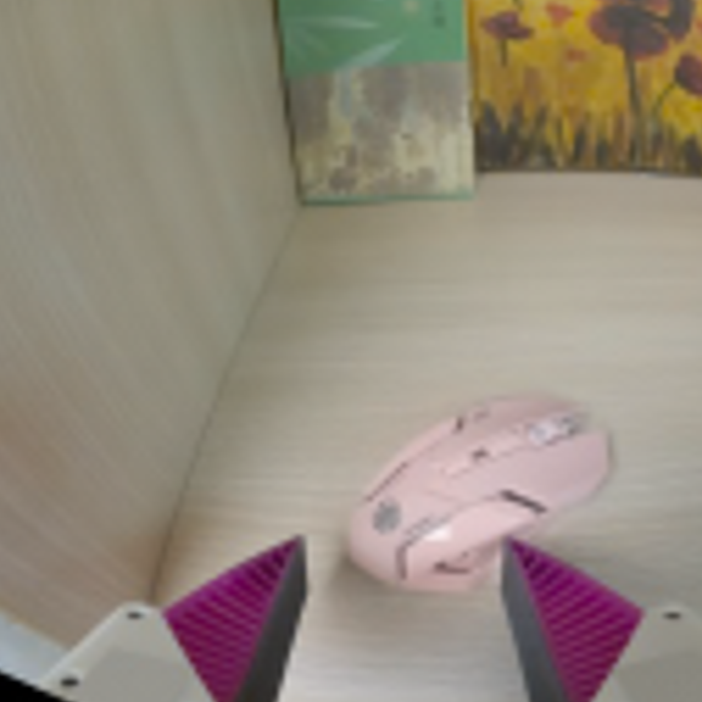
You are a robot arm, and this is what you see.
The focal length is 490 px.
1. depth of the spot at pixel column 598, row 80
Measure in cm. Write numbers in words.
Thirty-seven centimetres
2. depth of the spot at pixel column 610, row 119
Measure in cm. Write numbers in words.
Thirty-nine centimetres
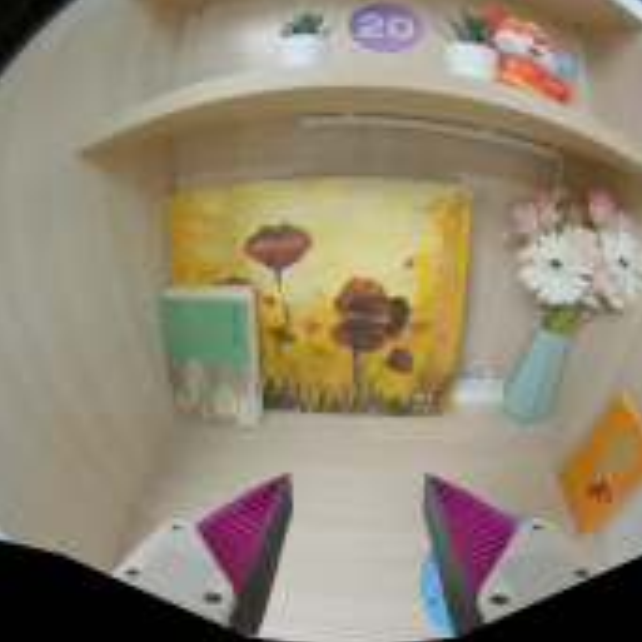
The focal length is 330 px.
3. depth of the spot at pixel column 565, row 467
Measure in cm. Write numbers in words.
Thirty-eight centimetres
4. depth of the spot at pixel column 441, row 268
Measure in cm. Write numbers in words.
Forty-seven centimetres
